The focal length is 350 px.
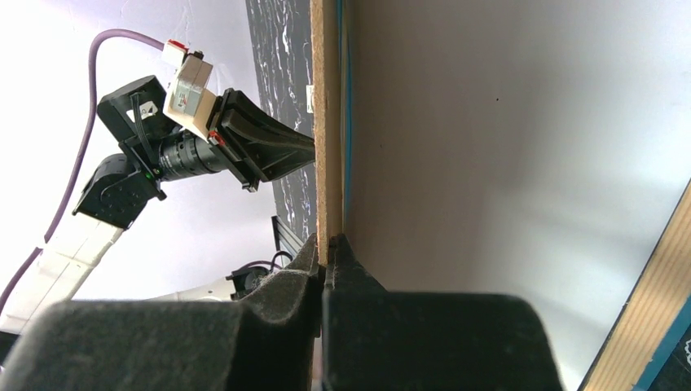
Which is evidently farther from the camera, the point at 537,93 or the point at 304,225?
the point at 304,225

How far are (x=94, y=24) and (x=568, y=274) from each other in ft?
2.792

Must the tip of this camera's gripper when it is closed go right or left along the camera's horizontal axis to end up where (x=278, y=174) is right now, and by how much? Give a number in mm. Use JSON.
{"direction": "left", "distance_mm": 73}

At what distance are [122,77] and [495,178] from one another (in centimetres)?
75.7

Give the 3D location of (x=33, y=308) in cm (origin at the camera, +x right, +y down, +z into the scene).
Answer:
(-36.6, 12.8, 40.9)

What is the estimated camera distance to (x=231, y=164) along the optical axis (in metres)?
0.388

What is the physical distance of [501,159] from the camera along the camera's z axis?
216 millimetres

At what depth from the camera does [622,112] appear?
14.9cm

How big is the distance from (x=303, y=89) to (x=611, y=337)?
0.460 meters

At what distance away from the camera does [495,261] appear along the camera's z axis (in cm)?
23.4

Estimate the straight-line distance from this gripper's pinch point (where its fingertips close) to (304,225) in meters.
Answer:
0.514

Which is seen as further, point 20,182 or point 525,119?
point 20,182

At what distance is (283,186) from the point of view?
75.3 cm

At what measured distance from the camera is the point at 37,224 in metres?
0.689

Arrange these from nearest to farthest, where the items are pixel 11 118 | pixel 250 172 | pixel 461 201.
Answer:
pixel 461 201 → pixel 250 172 → pixel 11 118

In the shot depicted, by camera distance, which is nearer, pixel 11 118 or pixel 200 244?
pixel 11 118

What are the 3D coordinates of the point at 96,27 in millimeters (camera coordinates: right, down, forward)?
(-476, -328, 667)

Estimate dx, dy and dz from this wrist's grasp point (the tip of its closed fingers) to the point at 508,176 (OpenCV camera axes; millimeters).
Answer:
(106, -31, 64)

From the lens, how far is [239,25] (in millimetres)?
766

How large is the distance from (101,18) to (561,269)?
2.775 feet

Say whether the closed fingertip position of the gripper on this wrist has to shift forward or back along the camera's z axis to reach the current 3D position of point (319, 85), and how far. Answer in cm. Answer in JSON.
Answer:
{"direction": "back", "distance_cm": 4.3}

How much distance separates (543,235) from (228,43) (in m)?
0.767

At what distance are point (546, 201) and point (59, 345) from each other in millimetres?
210

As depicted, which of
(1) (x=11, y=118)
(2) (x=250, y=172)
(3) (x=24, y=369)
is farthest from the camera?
(1) (x=11, y=118)

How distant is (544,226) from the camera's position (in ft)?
0.640

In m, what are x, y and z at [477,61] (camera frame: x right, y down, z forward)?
(0.081, -0.085, 0.217)

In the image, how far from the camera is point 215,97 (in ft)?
1.193
